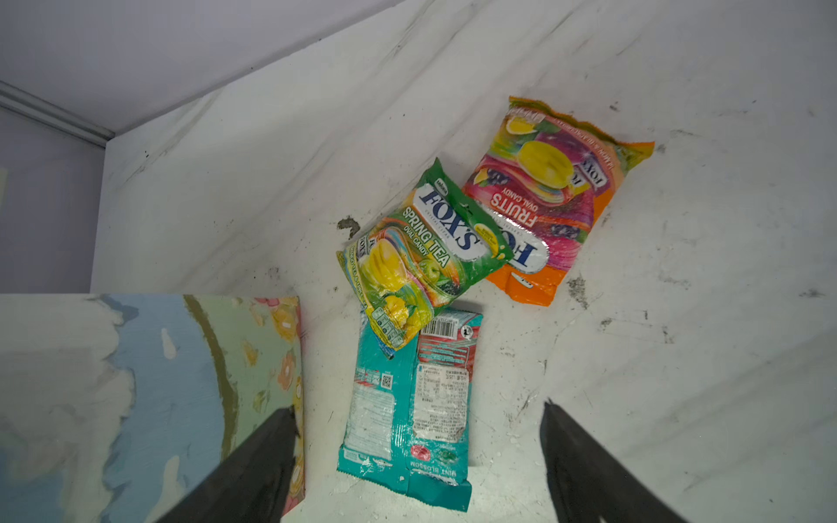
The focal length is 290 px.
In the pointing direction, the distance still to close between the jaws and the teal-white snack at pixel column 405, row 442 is ten centimetres.
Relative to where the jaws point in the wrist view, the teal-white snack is seventeen centimetres down.
